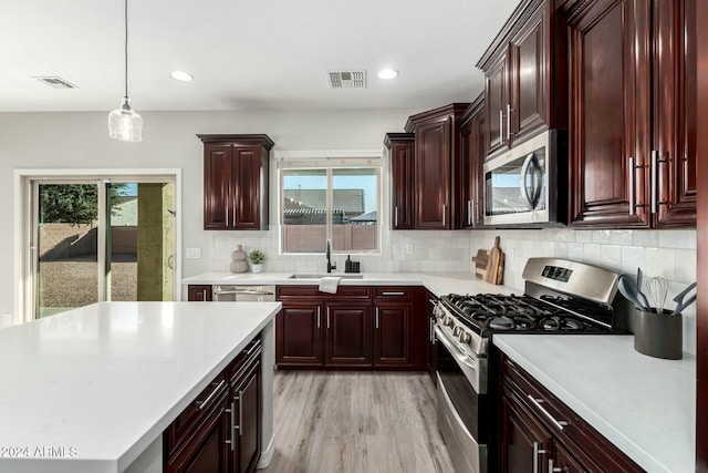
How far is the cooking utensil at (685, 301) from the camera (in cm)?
120.0
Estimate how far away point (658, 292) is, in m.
1.515
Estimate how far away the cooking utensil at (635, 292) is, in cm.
137.0
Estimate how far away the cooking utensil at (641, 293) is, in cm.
139.7
